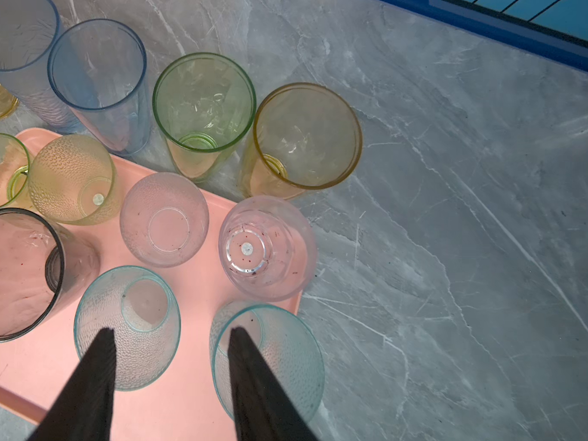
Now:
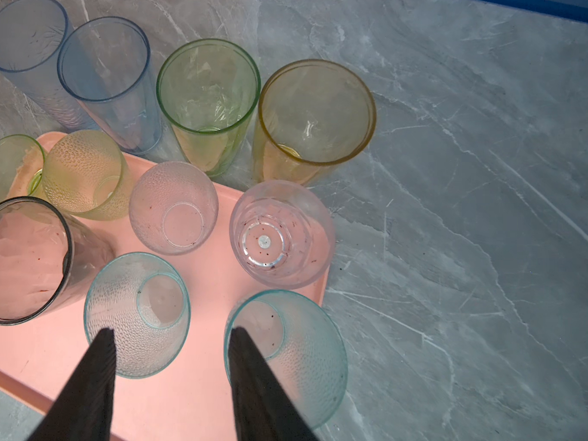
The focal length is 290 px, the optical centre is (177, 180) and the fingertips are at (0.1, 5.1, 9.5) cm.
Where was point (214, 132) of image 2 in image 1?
[210, 150]
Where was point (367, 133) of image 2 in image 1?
[353, 160]
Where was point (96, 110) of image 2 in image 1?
[87, 116]
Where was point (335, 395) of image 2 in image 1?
[312, 402]
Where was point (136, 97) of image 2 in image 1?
[130, 105]
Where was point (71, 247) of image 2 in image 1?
[63, 262]
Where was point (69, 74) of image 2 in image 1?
[59, 77]
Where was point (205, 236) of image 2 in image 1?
[195, 248]
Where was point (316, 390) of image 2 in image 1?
[293, 395]
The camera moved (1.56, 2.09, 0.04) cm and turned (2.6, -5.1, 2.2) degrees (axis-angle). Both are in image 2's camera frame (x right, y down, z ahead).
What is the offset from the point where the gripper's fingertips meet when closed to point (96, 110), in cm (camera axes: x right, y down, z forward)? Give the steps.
Same point in image 1: (87, 116)
Lens distortion: small
Corrected for the turn = (87, 116) rotated by (-2.6, 5.1, -2.2) degrees = (113, 134)
Shift in y = 134 - 110 = 24 px
Pixels from centre = 134 - 180 = -46 px
Depth = (focal length · move down - pixels from centre · move ahead) / shift = (290 · 2.09 - (-46) · 0.04) / 24 = (606.1 - (-1.84)) / 24 = 607.94 / 24 = 25.3 cm
Right of the camera ≈ -7.1 cm
Down from the camera ≈ -5.7 cm
Offset = (right, down, depth) - fingertips = (-7.1, -5.7, 25.3) - (0.1, 5.1, 9.5) = (-7.2, -10.8, 15.8) cm
Would closing now pinch that exact spot? no
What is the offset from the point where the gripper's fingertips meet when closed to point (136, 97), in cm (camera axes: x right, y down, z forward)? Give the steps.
Same point in image 1: (130, 105)
Lens distortion: small
Corrected for the turn = (130, 105) rotated by (-2.6, 5.1, -2.2) degrees = (154, 121)
Shift in y = 121 - 97 = 24 px
Pixels from centre = 121 - 180 = -59 px
Depth = (focal length · move down - pixels from centre · move ahead) / shift = (290 · 2.09 - (-59) · 0.04) / 24 = (606.1 - (-2.36)) / 24 = 608.46 / 24 = 25.4 cm
Right of the camera ≈ -3.6 cm
Down from the camera ≈ -6.7 cm
Offset = (right, down, depth) - fingertips = (-3.6, -6.7, 25.4) - (0.1, 5.1, 9.5) = (-3.7, -11.8, 15.9) cm
Would closing now pinch that exact spot? no
